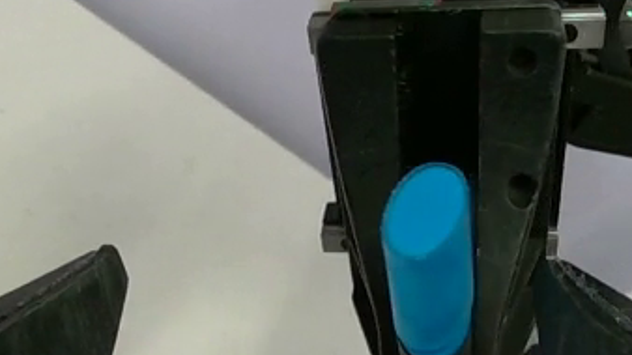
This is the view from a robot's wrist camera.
How far away is the blue cap at x=427, y=213 from the hand's fingertips? Tell me briefly. 24 millimeters away.
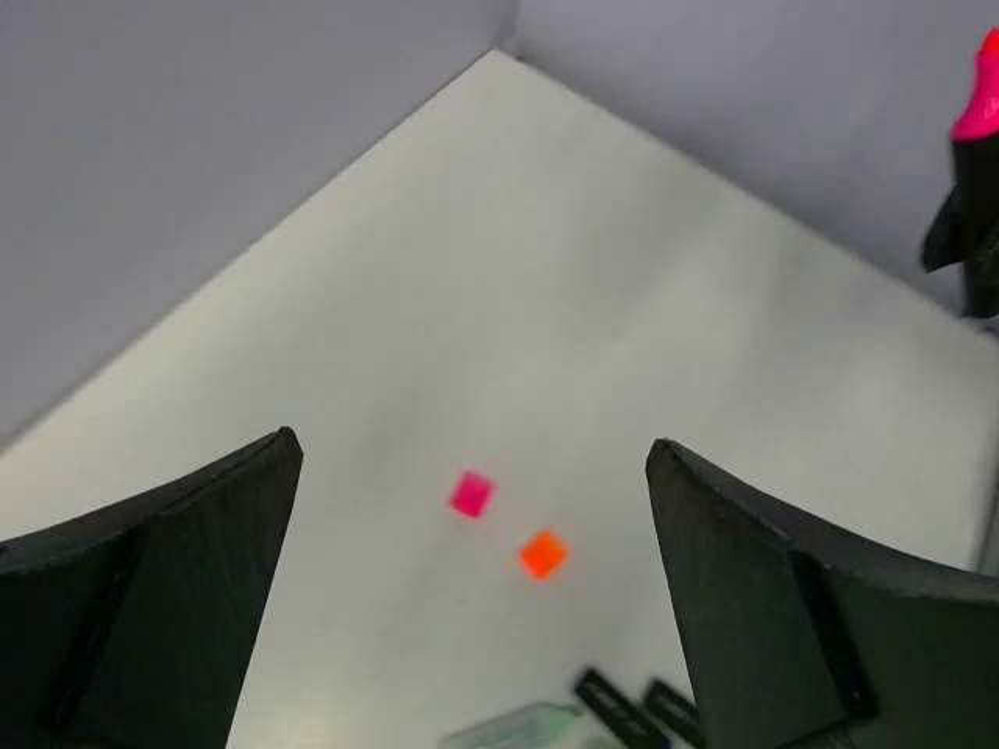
How far away is the pink cap at x=973, y=125 from the hand's fingertips? Tell me briefly. 188 millimeters away.
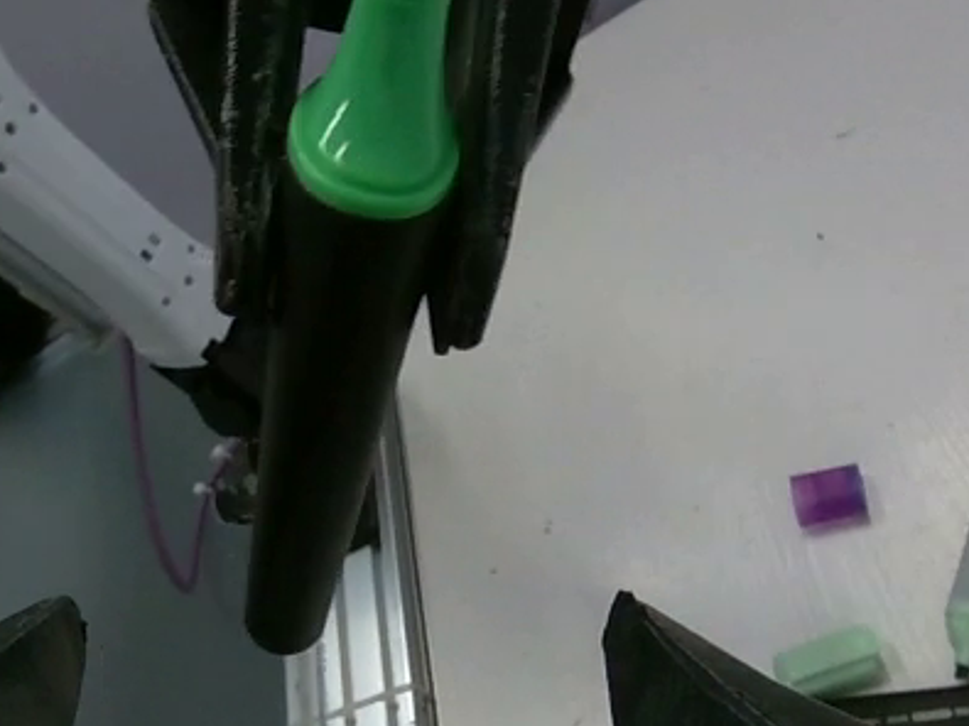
How far away is the green cap at x=374, y=148 from the hand's fingertips? Tell me briefly. 83 millimeters away.
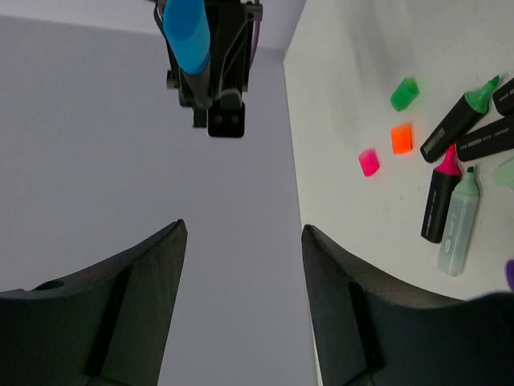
How far away is the green cap at x=407, y=90 from the hand's fingertips? Tell me briefly. 312 millimeters away.
